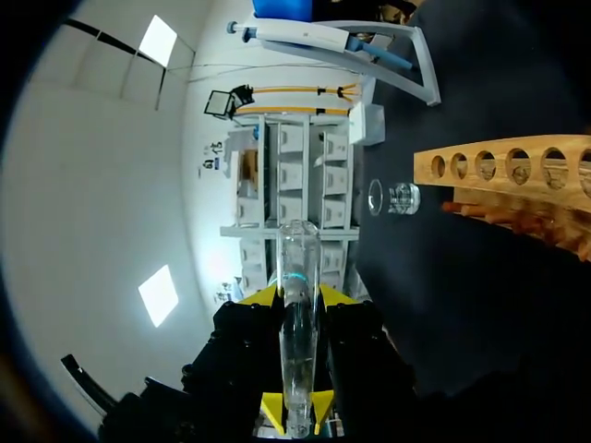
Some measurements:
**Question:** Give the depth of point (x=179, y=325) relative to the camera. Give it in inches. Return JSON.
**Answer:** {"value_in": 82.4}

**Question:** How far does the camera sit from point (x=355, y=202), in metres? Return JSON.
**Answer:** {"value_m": 2.033}

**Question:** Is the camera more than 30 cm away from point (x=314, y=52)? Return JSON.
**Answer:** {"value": false}

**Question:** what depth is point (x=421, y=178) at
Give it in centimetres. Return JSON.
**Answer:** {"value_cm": 17.3}

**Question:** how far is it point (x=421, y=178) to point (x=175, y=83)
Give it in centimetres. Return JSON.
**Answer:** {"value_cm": 288.3}

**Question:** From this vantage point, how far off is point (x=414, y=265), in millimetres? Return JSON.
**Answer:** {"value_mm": 309}

